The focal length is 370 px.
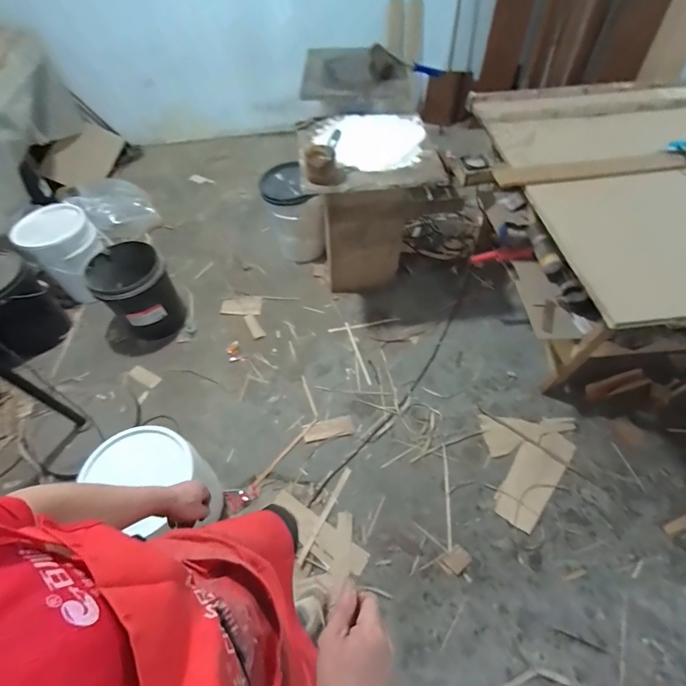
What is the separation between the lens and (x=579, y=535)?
136.0 cm

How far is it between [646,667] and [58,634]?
164.9 cm

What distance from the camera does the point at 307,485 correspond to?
1495 mm

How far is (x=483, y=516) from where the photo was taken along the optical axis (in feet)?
4.600

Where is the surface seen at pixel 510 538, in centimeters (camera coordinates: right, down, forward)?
(61.8, 71.9, 136.1)

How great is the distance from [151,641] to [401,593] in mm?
1244

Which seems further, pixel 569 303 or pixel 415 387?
pixel 415 387

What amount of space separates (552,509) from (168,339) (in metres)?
1.992

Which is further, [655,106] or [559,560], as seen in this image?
[655,106]

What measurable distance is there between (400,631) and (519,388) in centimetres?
107.7

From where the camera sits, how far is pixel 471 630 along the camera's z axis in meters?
1.216

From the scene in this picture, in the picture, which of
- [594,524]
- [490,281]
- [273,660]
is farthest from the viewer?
[490,281]

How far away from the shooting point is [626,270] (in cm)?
132.4

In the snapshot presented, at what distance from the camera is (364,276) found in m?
2.048

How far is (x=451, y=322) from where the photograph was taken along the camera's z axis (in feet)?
6.331

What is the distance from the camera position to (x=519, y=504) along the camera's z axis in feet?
4.704

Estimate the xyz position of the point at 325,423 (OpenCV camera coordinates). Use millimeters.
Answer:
(-80, 356, 1641)

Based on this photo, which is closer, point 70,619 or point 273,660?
point 70,619

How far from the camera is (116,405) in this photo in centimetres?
170.3

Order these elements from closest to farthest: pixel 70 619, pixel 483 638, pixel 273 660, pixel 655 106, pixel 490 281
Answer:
pixel 70 619 → pixel 273 660 → pixel 483 638 → pixel 655 106 → pixel 490 281

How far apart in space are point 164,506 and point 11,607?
0.449 m

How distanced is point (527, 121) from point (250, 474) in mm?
1930

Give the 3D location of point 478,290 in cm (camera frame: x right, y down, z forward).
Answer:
(78.2, -30.4, 213.2)
